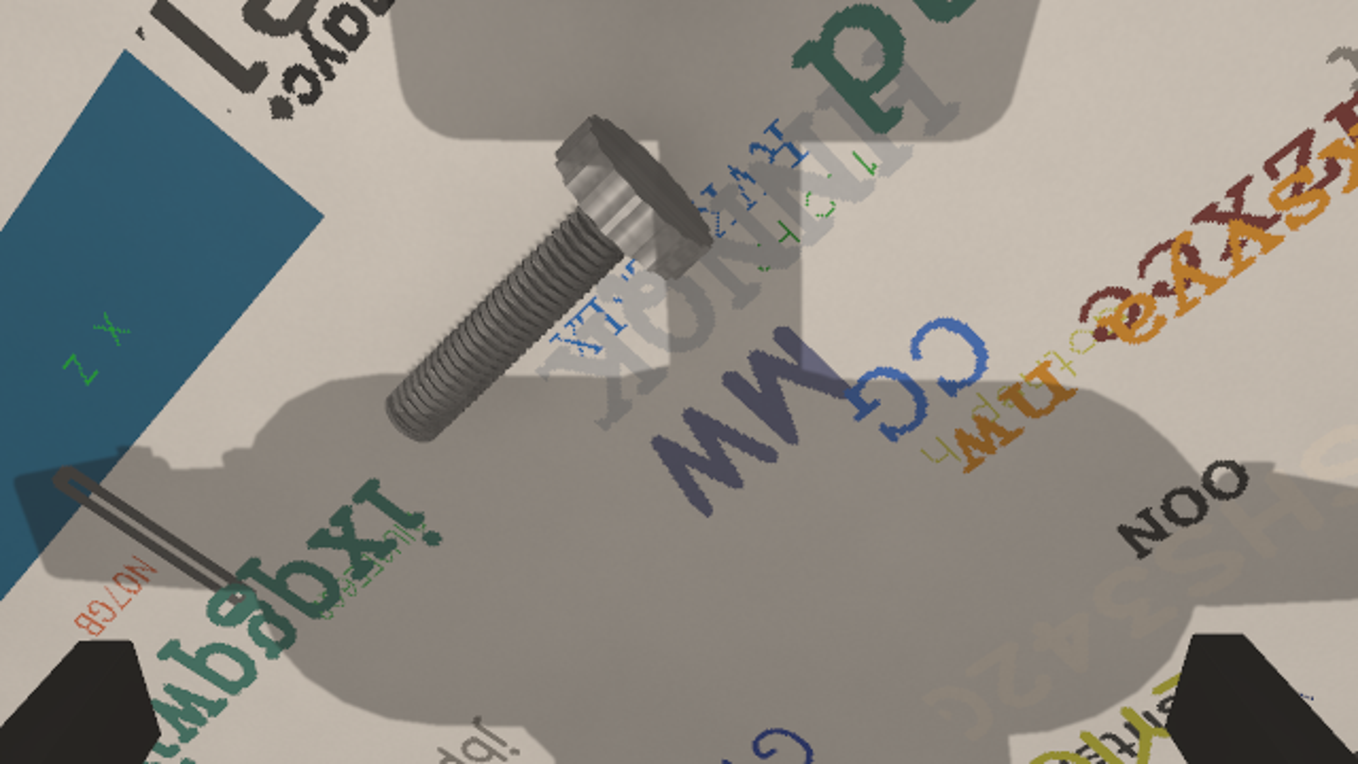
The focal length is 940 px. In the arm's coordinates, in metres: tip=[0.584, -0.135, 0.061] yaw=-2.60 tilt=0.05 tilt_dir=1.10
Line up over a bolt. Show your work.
Bolt: pixel (559, 272)
Spot straight below the gripper: (677, 466)
Offset right in the image ~ -0.013 m
Offset up in the image ~ 0.033 m
Image right, in the arm's axes = (cos(yaw), sin(yaw)) = (cos(-2.60), sin(-2.60)) = (-0.857, -0.516)
Image up, in the arm's axes = (-sin(yaw), cos(yaw)) = (0.516, -0.857)
Move = offset right * image right + offset up * image up = -0.013 * (-0.857, -0.516) + 0.033 * (0.516, -0.857) = (0.028, -0.022) m
Goal = tip + move = (0.584, -0.135) + (0.028, -0.022) = (0.612, -0.157) m
Distance to move = sqrt(0.028**2 + (-0.022)**2) = 0.036 m
Lined up already (within 0.02 m)? 0.036 >= 0.02, so no
